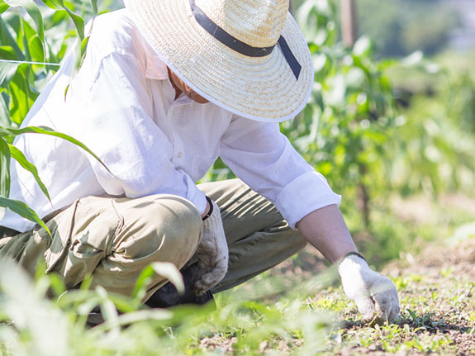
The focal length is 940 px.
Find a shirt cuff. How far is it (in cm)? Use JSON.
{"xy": [305, 196], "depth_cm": 229.4}
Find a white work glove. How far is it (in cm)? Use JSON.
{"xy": [211, 253], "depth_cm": 222.3}
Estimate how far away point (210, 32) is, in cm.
207.3
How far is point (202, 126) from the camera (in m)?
2.310
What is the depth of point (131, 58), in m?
2.123
